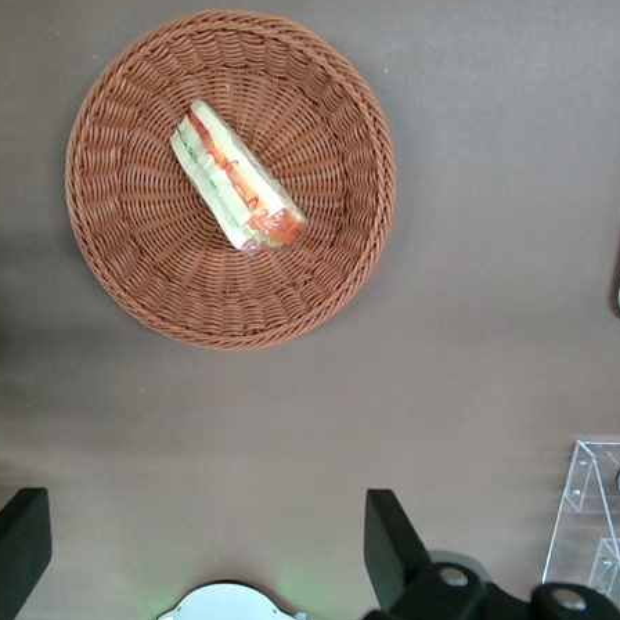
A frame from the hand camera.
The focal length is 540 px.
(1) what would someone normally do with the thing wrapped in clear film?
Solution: it's a sandwich, so it's normally eaten as a meal or snack.
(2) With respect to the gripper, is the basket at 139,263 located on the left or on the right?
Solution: The answer is left.
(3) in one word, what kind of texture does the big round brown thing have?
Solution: woven
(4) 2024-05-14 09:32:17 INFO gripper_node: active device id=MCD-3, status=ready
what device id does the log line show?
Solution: it's MCD-3
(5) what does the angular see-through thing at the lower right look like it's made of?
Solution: it looks like it's made of clear plastic.
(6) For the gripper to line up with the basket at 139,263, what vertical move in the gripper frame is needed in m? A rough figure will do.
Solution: The basket at 139,263 is 0.05 metres up.
